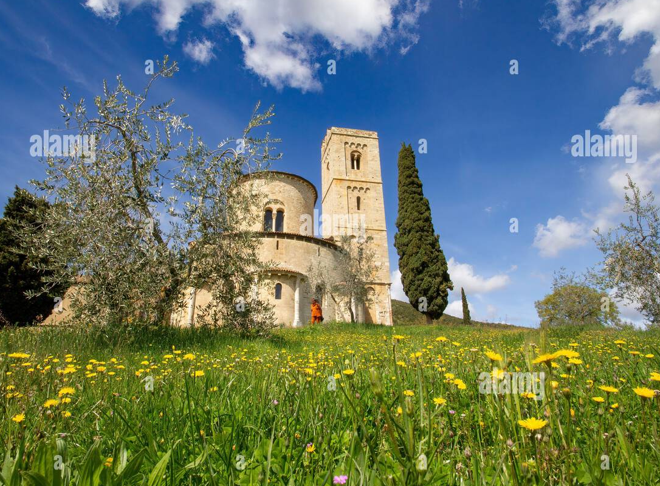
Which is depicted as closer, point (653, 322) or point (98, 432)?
point (98, 432)

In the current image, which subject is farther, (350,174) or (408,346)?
(350,174)

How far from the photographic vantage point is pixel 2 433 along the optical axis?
201 centimetres

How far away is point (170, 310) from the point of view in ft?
34.8

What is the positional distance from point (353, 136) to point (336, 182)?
7.40 m

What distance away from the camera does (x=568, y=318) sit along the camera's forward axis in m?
41.4

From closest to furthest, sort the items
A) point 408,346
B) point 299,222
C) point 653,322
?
point 408,346
point 653,322
point 299,222

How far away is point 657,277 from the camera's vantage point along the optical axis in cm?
1597

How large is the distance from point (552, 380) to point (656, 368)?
2933mm

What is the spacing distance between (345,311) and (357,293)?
2.87 metres

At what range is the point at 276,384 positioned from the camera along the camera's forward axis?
2.98 meters

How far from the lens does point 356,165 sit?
45584 millimetres

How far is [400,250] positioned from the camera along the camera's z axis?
3679 cm

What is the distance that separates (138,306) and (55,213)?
3264mm

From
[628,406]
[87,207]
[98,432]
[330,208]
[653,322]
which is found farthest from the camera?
[330,208]

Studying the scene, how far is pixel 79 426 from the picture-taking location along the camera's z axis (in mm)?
2181

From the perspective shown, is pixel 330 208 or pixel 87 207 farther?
pixel 330 208

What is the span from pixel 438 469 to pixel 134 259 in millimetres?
9792

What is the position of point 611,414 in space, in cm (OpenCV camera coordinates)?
(153, 93, 184)

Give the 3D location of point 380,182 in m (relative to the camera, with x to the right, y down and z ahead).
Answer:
(6.38, -7.72, 44.17)

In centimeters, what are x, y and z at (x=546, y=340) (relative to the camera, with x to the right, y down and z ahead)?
(97, 44, 152)

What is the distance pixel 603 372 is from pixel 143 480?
4.22 m

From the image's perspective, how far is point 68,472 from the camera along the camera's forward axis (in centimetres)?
140
